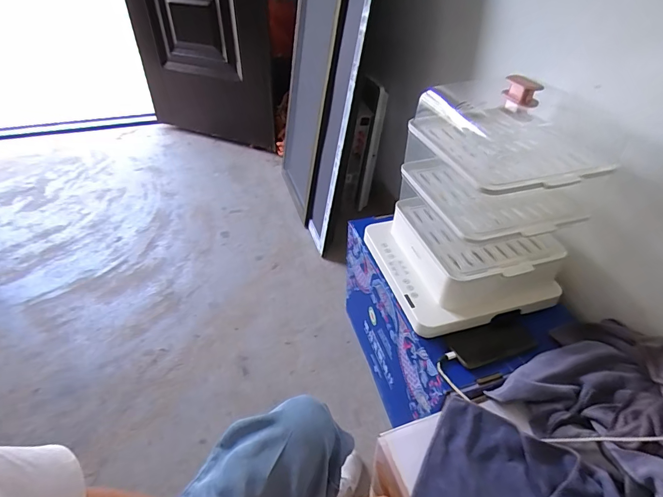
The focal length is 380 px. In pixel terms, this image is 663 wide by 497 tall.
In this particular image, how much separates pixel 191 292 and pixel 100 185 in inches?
36.76

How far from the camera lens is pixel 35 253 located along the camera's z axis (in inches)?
58.19

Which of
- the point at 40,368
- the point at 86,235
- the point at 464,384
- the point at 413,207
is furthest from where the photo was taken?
the point at 86,235

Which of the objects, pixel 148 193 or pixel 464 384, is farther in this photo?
pixel 148 193

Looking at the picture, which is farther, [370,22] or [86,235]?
[86,235]

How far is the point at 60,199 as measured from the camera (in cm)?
174.2

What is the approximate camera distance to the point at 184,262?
1.41 m

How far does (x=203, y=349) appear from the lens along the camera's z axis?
113.3 centimetres

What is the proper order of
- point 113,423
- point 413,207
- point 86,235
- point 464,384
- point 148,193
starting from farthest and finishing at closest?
1. point 148,193
2. point 86,235
3. point 113,423
4. point 413,207
5. point 464,384

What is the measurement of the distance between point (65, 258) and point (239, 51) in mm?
1268

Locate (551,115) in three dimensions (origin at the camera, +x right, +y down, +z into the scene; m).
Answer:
(0.394, -0.238, 0.683)

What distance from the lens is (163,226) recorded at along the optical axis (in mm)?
1577

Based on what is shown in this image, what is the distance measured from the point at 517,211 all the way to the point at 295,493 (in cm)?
57.8

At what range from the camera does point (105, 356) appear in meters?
1.11

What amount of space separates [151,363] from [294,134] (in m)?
1.27

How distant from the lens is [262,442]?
475mm

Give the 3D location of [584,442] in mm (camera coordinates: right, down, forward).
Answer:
(341, 261, 513)

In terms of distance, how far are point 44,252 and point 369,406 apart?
4.482 feet

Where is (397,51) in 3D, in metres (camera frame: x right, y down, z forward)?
(0.207, -0.623, 1.203)

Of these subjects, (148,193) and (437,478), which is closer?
(437,478)

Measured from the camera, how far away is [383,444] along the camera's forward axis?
21.75 inches

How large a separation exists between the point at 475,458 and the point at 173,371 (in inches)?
33.37

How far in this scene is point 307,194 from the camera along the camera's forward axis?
1.55 metres
